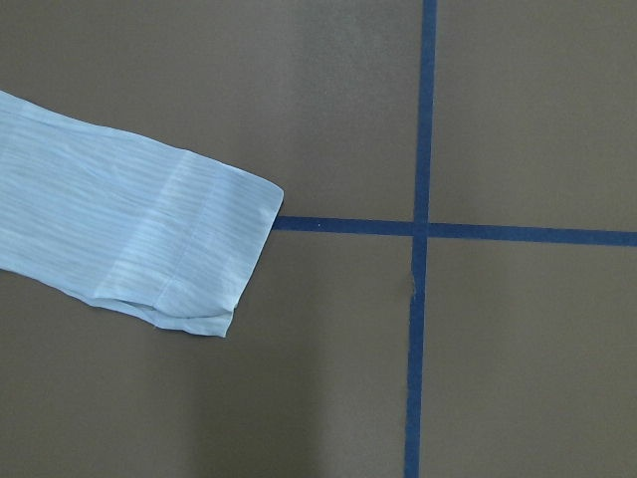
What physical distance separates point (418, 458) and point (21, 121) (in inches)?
14.54

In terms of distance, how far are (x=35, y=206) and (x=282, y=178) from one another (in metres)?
0.18

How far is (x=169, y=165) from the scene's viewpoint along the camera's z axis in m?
0.33

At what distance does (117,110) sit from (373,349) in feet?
0.82

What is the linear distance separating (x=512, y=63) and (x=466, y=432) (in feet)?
0.85

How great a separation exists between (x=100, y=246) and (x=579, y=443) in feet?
1.17

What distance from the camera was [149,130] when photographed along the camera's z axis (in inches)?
13.15

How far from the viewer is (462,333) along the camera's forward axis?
316 mm

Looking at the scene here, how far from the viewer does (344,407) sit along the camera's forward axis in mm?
316

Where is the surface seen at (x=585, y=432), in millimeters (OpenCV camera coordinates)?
(179, 132, 309)

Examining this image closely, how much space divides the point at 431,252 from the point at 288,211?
0.342ft

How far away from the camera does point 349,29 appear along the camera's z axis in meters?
0.33

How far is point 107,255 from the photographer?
0.32 metres

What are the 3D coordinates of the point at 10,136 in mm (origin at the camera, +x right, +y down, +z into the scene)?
(-225, -73, 334)

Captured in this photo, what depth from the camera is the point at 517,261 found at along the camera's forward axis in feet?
1.04

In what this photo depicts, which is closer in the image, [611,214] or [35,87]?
[611,214]

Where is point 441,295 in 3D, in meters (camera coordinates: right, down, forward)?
(0.084, 0.040, 0.318)

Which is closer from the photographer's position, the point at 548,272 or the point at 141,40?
the point at 548,272

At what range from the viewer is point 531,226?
319 mm

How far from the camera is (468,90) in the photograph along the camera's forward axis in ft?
1.07
